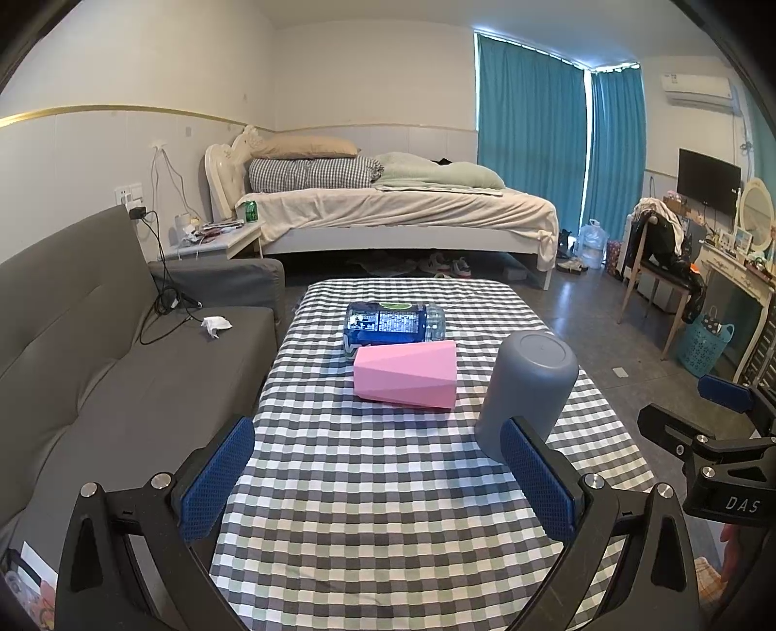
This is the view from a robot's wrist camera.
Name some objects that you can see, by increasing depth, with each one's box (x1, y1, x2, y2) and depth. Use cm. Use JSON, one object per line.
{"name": "gray cup", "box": [475, 331, 579, 464], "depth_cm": 18.5}
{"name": "pink box", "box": [354, 340, 457, 409], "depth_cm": 26.2}
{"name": "crumpled white tissue", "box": [201, 316, 232, 339], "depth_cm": 77.5}
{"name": "green can", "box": [245, 200, 258, 222], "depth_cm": 140.8}
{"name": "white bed", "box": [205, 126, 558, 289], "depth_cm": 158.6}

